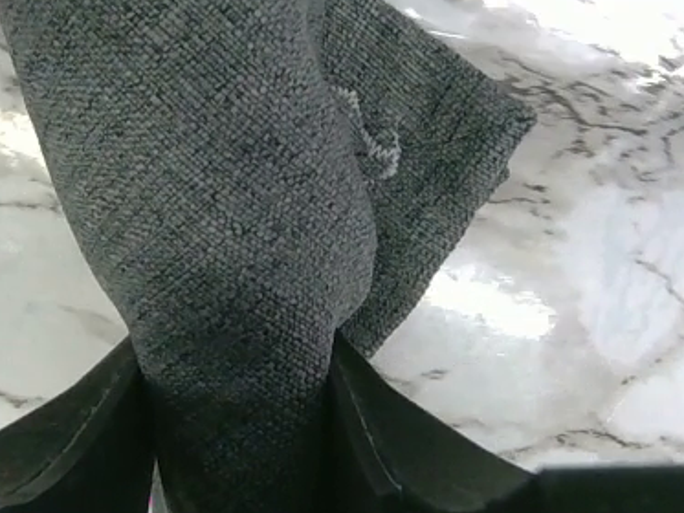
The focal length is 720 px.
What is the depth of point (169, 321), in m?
0.112
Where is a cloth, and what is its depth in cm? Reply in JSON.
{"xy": [272, 156], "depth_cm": 10.6}
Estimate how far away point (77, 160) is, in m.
0.109
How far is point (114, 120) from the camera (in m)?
0.104
